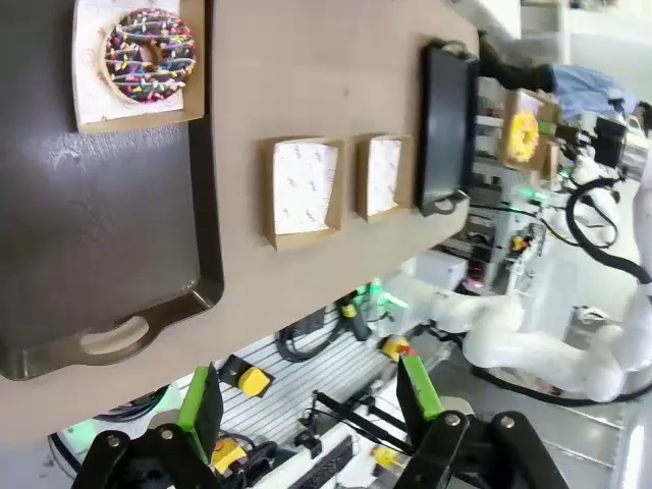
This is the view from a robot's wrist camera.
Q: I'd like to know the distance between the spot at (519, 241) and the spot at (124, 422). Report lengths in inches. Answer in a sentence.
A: The Euclidean distance from the spot at (519, 241) to the spot at (124, 422) measures 105.5 inches.
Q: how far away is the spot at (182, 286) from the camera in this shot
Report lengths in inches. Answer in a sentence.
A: The spot at (182, 286) has a depth from the camera of 16.5 inches.
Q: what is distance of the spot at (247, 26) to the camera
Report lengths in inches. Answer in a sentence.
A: The camera sees the spot at (247, 26) at a depth of 15.2 inches.
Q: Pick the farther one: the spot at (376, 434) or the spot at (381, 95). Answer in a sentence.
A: In this photo, of the spot at (376, 434) and the spot at (381, 95), the more distant one is the spot at (376, 434).
